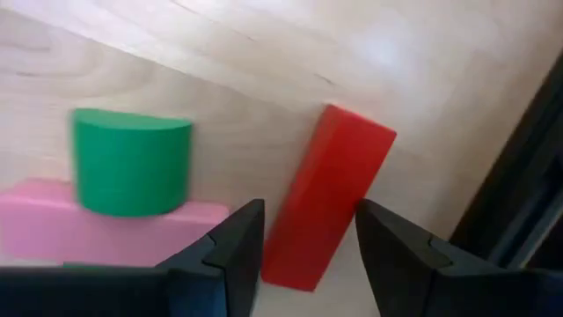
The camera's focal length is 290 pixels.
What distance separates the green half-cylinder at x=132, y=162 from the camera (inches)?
3.8 inches
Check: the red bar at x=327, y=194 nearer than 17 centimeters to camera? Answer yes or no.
yes
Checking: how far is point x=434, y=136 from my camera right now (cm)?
12.5 centimeters
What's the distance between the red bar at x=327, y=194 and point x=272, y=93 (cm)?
4.5 centimeters
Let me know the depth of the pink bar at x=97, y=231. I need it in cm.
10.6 centimeters
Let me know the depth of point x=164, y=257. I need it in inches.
4.5 inches
